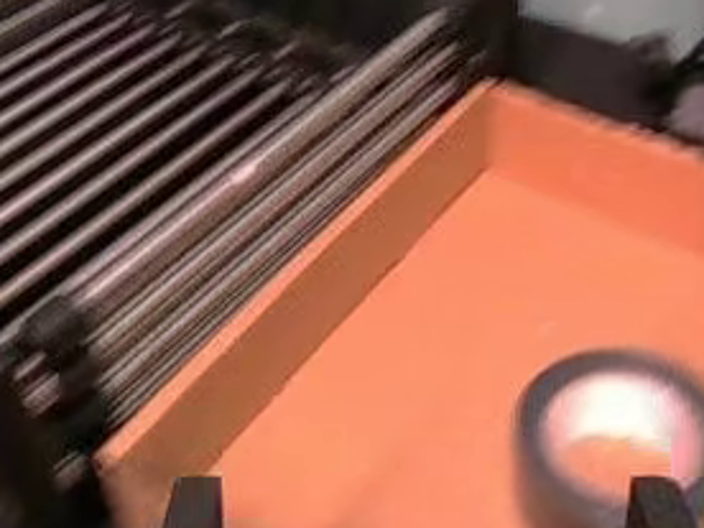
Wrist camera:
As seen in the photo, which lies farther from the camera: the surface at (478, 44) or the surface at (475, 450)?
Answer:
The surface at (478, 44).
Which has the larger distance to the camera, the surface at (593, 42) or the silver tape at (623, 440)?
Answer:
The surface at (593, 42).
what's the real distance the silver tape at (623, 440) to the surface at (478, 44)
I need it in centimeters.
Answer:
15.0 cm.
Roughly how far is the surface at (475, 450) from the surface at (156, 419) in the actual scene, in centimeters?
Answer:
9.5 cm.
